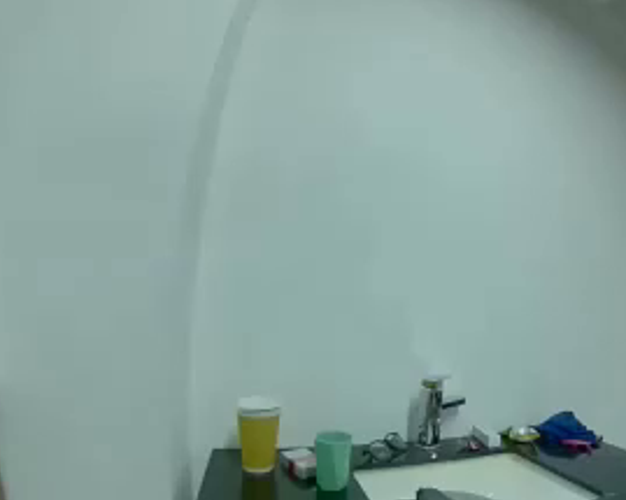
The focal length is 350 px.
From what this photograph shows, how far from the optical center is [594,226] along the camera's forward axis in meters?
1.00

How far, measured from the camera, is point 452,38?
3.259 feet

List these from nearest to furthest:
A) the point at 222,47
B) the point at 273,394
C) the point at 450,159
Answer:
the point at 222,47
the point at 273,394
the point at 450,159

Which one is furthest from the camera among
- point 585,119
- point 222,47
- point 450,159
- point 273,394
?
point 585,119

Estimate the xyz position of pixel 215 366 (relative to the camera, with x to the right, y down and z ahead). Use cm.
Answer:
(-21.4, 23.7, 73.5)

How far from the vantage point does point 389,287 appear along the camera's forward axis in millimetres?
832

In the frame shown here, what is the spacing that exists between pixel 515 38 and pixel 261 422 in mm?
1404

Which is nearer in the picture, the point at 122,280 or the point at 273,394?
the point at 122,280

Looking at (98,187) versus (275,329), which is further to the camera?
(275,329)

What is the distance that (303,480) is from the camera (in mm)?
563

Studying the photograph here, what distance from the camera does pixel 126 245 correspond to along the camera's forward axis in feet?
1.84

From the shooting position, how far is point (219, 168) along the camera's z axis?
0.80 meters

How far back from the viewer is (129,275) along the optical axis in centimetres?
55.5

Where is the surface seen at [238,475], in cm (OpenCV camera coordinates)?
(-15.9, 40.3, 58.0)

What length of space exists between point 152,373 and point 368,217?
565 mm

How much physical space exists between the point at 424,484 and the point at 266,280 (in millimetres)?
544

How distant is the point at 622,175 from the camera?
108.0 centimetres

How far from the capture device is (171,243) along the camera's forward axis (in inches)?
22.62

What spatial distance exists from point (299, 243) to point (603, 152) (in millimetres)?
1216

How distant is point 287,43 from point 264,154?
31.1 cm

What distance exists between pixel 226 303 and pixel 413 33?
895 mm

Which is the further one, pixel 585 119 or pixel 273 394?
pixel 585 119

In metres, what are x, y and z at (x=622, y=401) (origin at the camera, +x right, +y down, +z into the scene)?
(1.169, 0.548, 0.918)
